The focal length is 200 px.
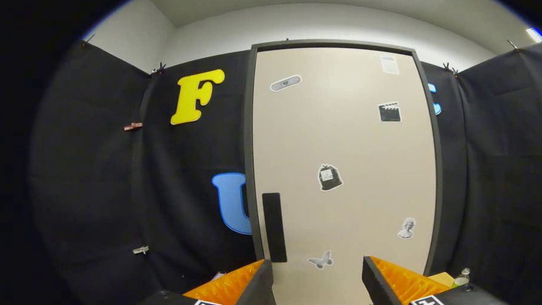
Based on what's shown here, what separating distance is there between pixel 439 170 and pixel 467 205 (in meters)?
0.832

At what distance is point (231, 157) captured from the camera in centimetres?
84.6

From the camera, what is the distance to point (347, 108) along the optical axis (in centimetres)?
33.3

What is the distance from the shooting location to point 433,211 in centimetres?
26.8

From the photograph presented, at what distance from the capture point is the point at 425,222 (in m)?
0.269

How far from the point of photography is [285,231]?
0.325 m

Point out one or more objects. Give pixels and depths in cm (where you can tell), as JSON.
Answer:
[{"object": "black vertical handle", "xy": [274, 227], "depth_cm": 32.8}, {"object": "small bottle", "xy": [462, 277]}, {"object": "shoe cabinet", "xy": [341, 188], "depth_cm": 31.7}]

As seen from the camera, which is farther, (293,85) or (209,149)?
(209,149)

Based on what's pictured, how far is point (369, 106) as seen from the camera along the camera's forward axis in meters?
0.325

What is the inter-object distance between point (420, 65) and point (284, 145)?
377 mm

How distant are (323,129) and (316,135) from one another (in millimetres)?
18

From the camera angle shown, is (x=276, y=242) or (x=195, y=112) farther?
(x=195, y=112)

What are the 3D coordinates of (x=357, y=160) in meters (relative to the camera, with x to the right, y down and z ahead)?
(0.149, 0.014, 0.317)

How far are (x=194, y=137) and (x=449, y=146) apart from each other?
4.235ft

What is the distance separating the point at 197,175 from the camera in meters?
0.848

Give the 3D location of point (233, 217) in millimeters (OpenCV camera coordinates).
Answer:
(-170, 307, 795)

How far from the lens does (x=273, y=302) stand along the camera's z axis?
31.2 cm
